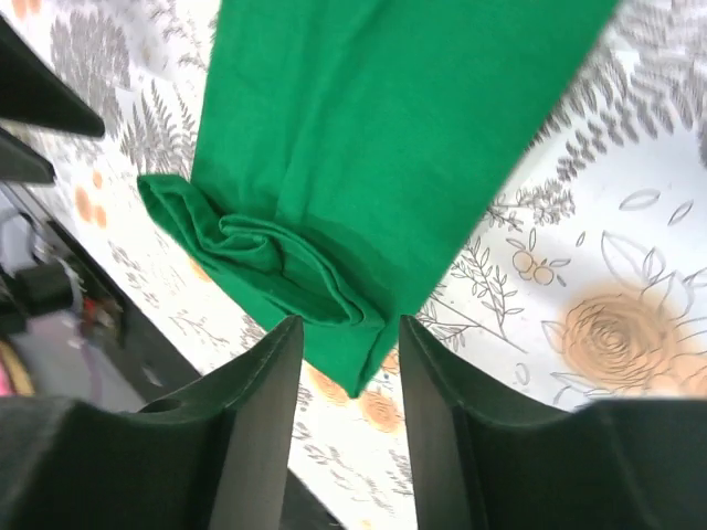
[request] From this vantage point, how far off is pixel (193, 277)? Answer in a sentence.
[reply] Relative to the camera, pixel (193, 277) sits at a depth of 362 mm.
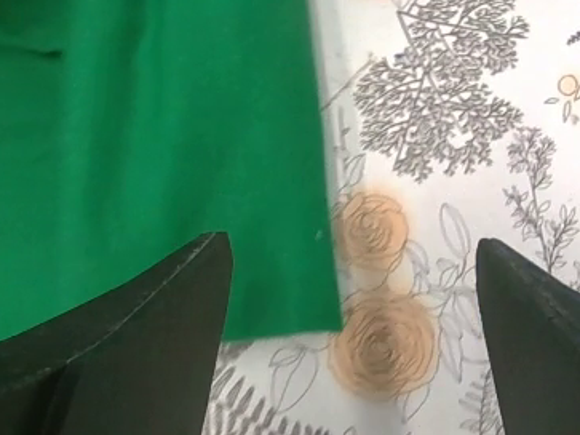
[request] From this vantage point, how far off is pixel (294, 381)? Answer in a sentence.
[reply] Relative to the camera, pixel (294, 381) sits at a depth of 229 mm.
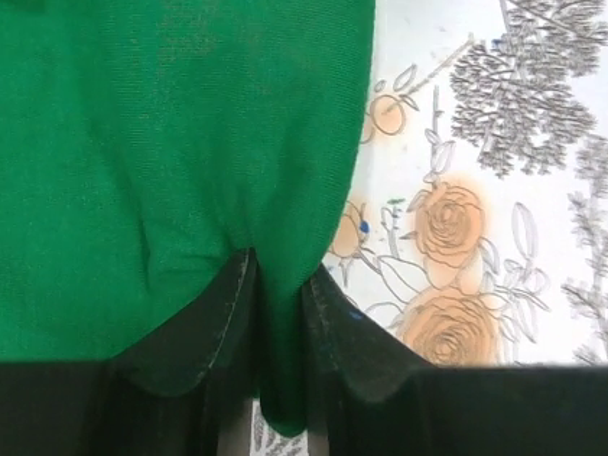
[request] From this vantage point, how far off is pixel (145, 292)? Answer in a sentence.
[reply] Relative to the camera, pixel (145, 292) sits at a depth of 146 mm.
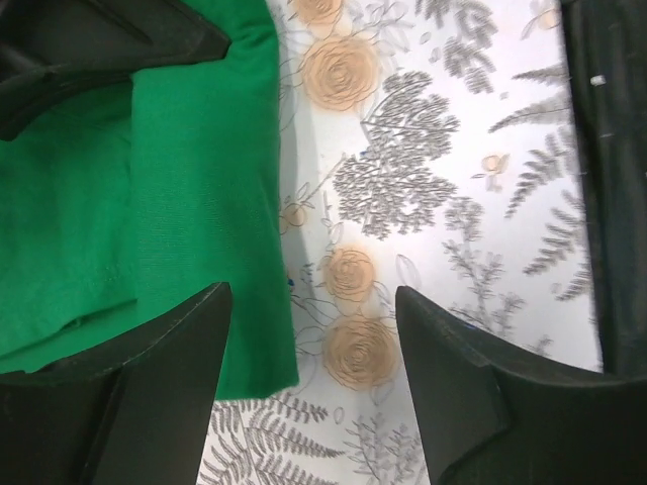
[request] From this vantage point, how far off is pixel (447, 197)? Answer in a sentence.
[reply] Relative to the camera, pixel (447, 197) sits at a depth of 198 mm.
